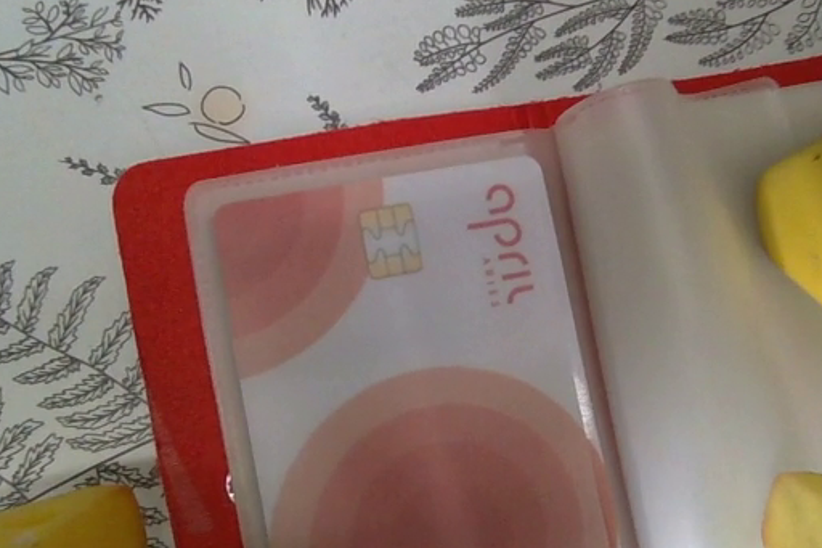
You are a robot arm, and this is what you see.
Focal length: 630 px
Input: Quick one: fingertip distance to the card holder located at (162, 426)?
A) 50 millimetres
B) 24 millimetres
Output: A
